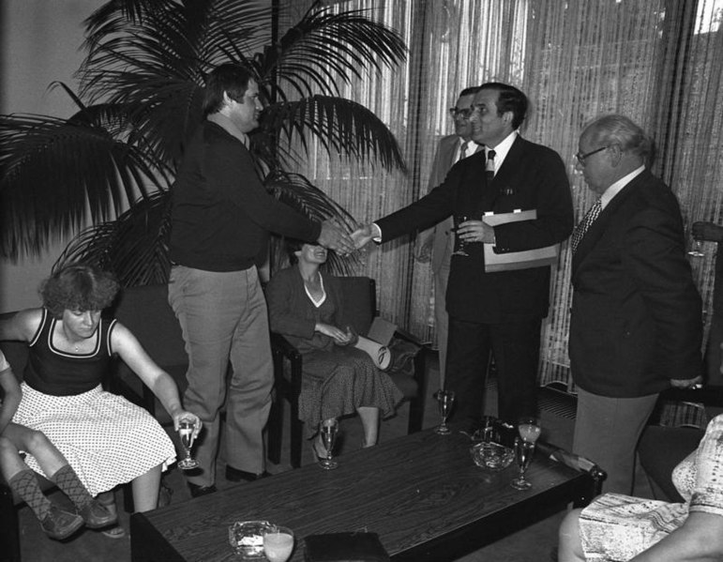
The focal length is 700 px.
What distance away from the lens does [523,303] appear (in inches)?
118

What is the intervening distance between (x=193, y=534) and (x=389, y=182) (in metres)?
4.06

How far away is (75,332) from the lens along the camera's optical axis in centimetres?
252

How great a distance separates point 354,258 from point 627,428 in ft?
9.10

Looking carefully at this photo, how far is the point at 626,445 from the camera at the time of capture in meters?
2.56

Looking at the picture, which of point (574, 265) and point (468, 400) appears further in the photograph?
point (468, 400)

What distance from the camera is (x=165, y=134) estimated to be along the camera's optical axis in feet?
12.3

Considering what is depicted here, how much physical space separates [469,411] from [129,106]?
7.81 feet

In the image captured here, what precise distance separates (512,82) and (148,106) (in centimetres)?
237

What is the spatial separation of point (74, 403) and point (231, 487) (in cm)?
76

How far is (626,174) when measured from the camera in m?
2.43

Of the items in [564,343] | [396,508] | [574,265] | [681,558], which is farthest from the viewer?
[564,343]

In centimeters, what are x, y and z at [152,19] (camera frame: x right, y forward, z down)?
(-119, 401, -149)

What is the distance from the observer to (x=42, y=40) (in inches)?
191

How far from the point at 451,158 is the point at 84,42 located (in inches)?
110

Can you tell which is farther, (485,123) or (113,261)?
(113,261)

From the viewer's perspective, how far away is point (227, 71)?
9.16 feet

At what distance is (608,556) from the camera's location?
1.81 meters

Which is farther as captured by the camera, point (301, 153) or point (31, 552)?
point (301, 153)

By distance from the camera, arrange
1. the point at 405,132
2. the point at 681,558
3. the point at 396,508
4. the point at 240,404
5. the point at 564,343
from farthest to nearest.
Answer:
the point at 405,132
the point at 564,343
the point at 240,404
the point at 396,508
the point at 681,558

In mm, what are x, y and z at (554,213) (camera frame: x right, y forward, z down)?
(822, 2994, -287)

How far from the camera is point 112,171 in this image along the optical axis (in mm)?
3689

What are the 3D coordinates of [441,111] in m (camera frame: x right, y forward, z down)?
(0.59, 5.20, -1.25)
